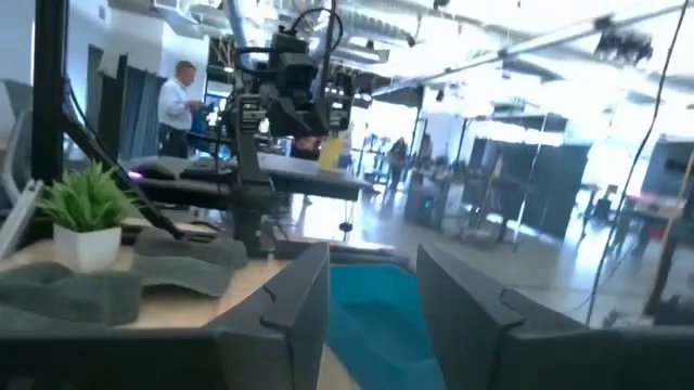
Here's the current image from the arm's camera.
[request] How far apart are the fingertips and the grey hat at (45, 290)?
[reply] 449 mm
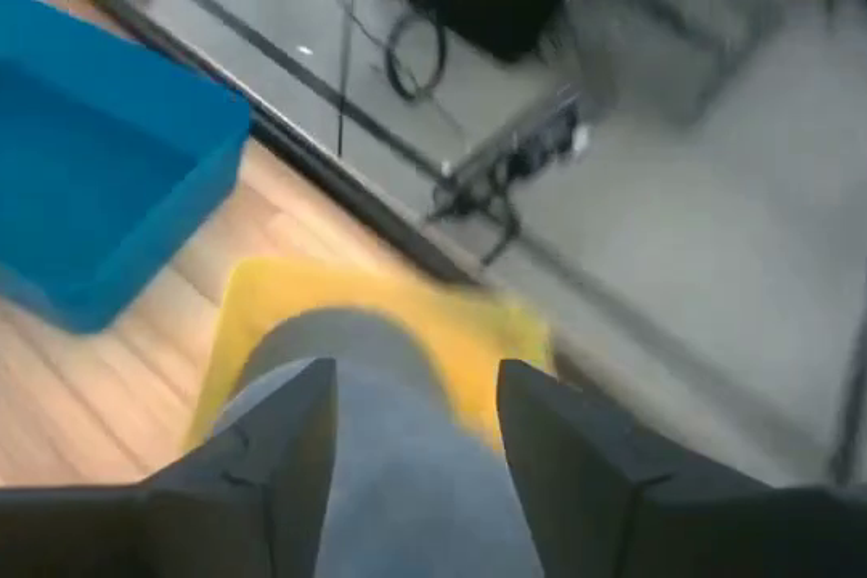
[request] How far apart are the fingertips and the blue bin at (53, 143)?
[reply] 391 mm
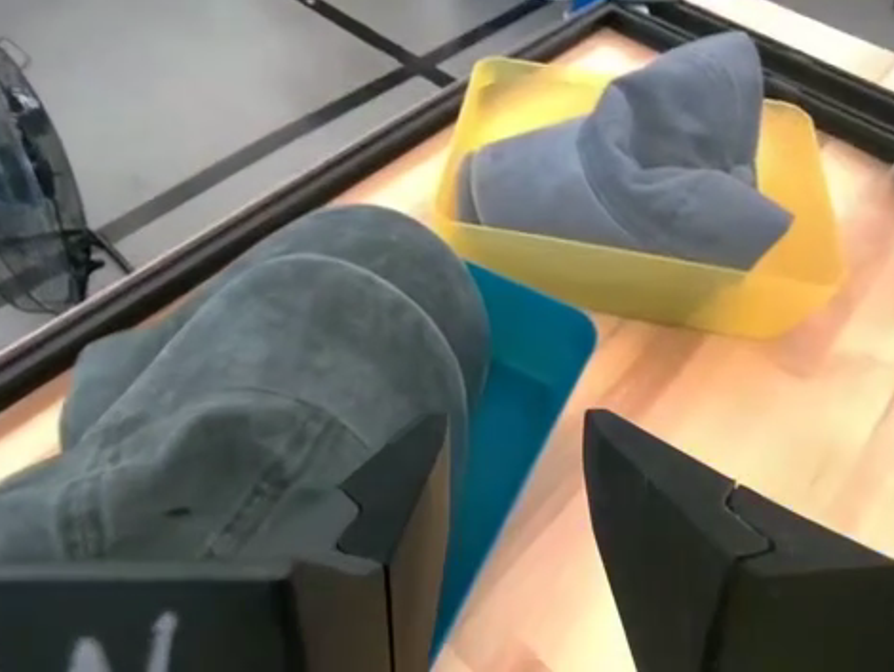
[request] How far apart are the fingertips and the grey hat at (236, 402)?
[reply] 159 mm
